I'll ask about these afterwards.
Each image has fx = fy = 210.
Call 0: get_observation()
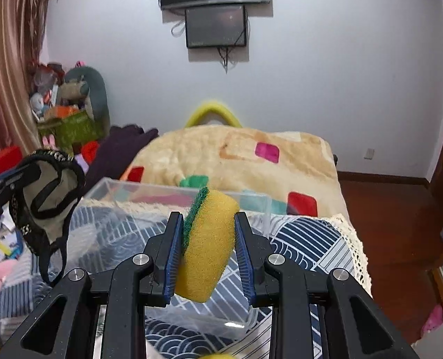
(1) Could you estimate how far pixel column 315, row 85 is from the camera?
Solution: approx. 1271 mm
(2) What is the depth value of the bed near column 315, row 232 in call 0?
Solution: approx. 267 mm
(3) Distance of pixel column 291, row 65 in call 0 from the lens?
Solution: approx. 1228 mm
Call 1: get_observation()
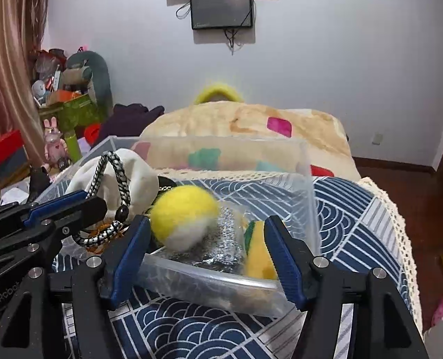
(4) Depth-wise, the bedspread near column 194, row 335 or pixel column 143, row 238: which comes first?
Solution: pixel column 143, row 238
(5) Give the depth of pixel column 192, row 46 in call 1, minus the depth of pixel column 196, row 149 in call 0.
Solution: 529 mm
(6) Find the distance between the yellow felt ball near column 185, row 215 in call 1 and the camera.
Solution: approx. 139 mm
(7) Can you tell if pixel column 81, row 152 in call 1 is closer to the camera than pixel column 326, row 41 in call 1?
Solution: yes
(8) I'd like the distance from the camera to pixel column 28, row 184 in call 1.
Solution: approx. 668 mm
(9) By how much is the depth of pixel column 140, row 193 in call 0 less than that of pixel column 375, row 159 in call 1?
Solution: 1168 mm
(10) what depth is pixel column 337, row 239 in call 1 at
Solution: approx. 174 mm
